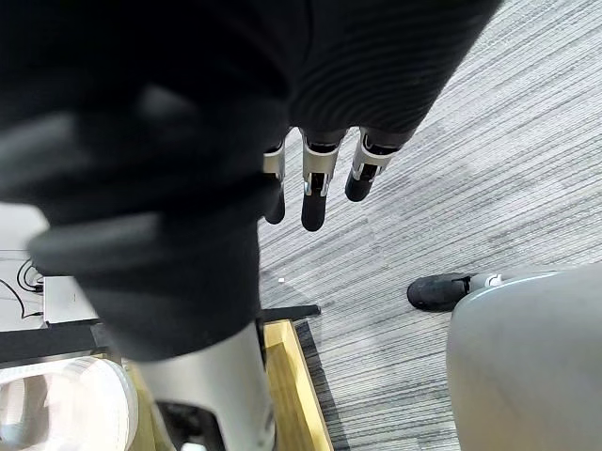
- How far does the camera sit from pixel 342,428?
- About 566 mm.
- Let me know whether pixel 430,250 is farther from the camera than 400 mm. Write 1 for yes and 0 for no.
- 1
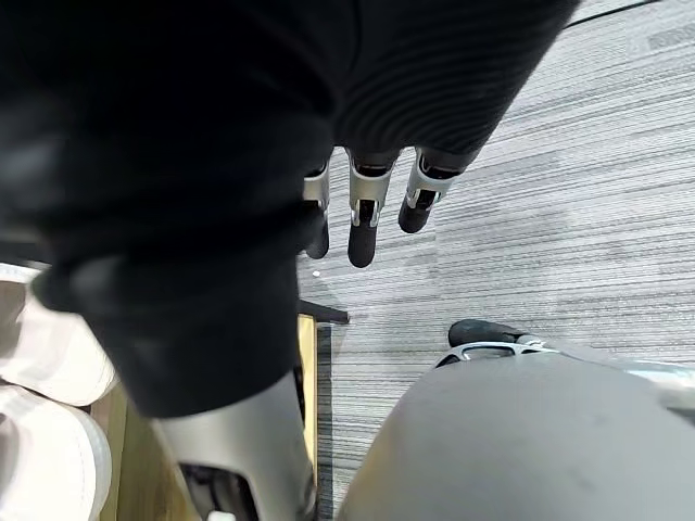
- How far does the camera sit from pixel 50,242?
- About 42 mm.
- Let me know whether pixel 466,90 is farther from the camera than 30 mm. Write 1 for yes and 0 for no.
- 1
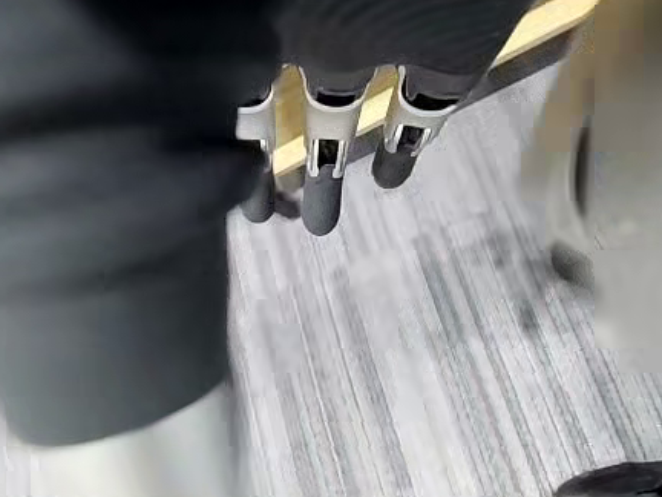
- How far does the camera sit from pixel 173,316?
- About 53 mm.
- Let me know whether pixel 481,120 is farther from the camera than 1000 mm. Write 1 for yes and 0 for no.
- 0
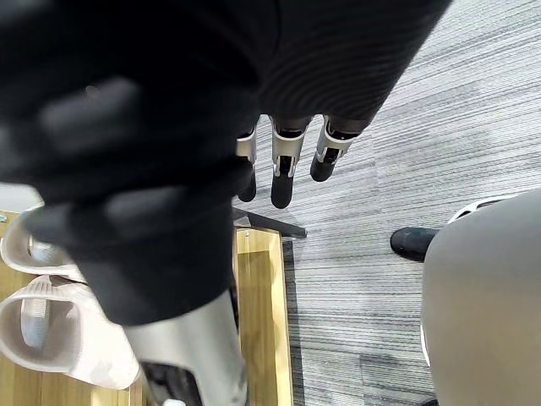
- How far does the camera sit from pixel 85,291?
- About 263 mm.
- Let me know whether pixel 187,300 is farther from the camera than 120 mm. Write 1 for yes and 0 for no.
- 0
